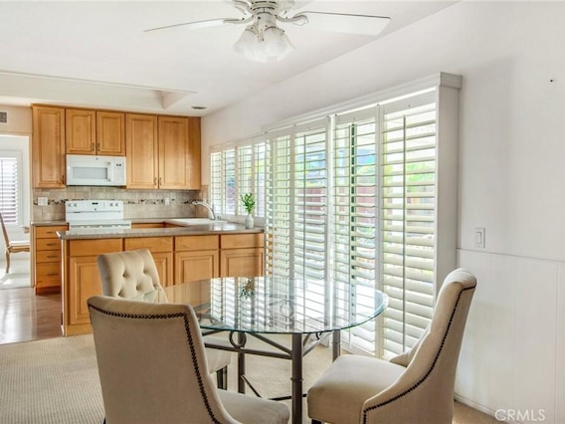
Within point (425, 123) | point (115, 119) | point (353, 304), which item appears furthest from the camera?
point (115, 119)

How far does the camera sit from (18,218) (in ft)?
26.4

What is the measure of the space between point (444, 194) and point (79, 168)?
16.2 ft

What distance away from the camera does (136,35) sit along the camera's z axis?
3.18m

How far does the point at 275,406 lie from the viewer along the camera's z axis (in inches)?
67.7

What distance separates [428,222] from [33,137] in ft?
17.0

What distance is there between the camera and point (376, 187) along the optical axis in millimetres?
3100

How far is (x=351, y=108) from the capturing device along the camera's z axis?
3.30 metres

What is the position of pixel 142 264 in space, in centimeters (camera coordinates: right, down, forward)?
(-84, 31, 268)

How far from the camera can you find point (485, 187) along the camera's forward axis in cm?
254

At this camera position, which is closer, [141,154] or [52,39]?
[52,39]

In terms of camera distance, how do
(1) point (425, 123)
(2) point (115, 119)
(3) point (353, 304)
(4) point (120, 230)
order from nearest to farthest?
(3) point (353, 304) < (1) point (425, 123) < (4) point (120, 230) < (2) point (115, 119)

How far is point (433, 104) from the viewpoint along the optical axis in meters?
2.69

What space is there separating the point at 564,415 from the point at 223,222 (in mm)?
4198

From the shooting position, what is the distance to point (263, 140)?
4914 millimetres

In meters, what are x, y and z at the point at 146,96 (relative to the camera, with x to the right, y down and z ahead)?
(-1.82, -1.56, 6.02)

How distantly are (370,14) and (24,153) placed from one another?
7421 mm

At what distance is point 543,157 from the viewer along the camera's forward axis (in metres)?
2.25

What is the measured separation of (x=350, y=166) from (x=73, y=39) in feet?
7.33

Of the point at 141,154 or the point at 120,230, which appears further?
the point at 141,154

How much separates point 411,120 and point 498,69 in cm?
56

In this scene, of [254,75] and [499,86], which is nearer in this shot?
[499,86]

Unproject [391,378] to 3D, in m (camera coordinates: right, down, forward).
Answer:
(0.47, 0.71, 1.95)
